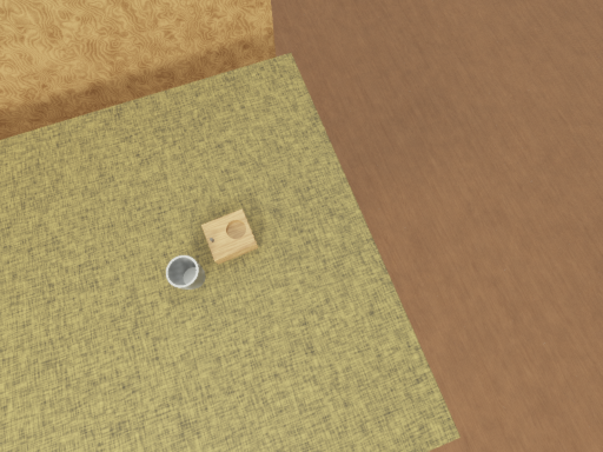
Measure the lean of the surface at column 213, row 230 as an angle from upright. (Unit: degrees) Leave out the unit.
90
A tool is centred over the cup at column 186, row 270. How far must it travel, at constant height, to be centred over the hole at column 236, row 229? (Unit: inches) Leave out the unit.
4
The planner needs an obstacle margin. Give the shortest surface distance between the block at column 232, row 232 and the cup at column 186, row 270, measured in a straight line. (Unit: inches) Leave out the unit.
1
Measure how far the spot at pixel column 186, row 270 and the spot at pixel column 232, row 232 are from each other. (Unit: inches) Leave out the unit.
4
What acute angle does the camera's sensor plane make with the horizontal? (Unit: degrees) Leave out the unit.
17
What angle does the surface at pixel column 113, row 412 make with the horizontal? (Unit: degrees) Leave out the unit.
0
